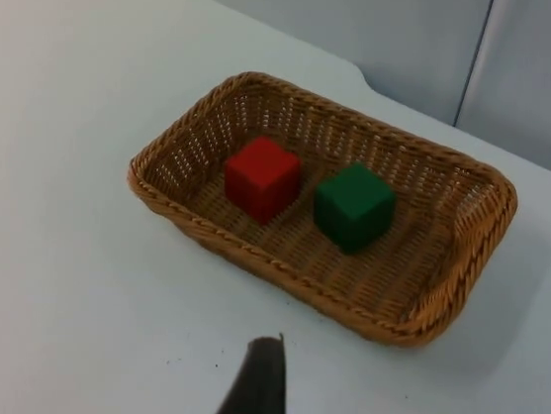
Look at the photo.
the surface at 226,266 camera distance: 20.9in
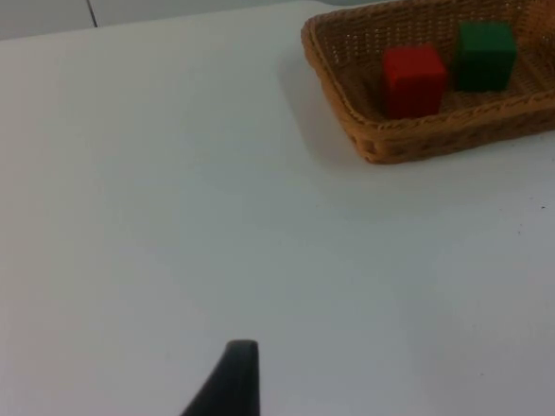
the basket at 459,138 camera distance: 21.1in
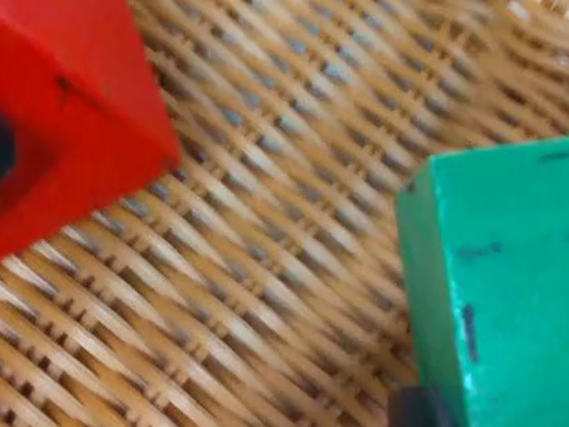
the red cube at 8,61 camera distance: 3.9in
